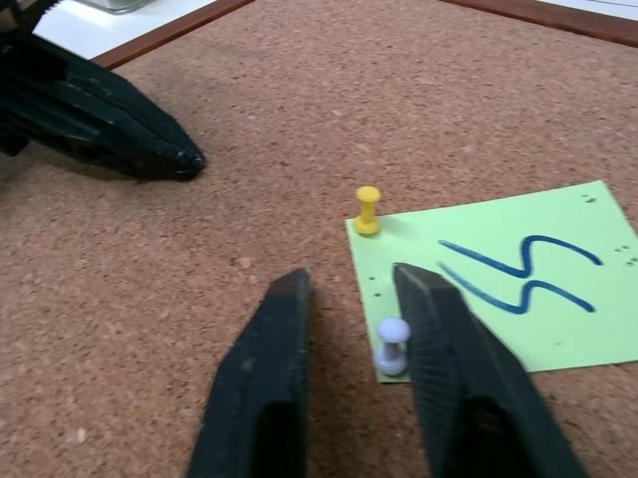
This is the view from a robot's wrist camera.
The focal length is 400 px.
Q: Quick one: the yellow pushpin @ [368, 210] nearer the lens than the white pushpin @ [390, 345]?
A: no
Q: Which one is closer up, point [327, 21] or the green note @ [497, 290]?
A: the green note @ [497, 290]
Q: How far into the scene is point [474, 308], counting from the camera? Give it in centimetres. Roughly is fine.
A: about 10 centimetres
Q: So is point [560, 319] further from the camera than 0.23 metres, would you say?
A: no
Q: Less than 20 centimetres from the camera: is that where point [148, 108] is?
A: yes
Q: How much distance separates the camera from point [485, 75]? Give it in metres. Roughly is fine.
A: about 0.16 metres
